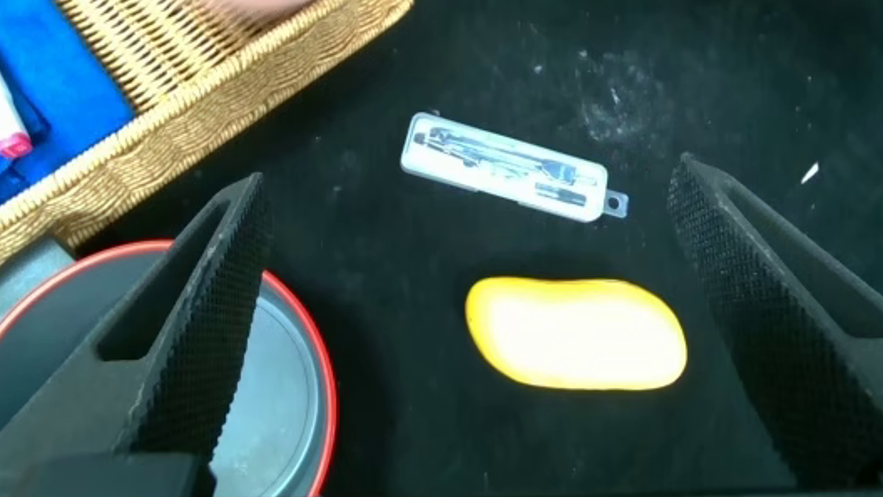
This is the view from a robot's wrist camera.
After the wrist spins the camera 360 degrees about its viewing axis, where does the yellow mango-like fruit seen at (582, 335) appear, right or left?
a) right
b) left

a

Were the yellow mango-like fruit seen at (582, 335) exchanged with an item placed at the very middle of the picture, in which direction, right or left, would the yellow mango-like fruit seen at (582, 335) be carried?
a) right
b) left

b

